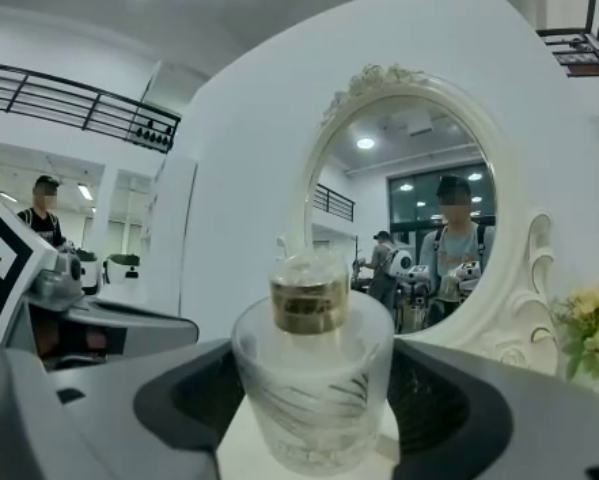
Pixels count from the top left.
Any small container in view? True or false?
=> True.
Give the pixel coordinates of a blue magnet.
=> No blue magnet in view.
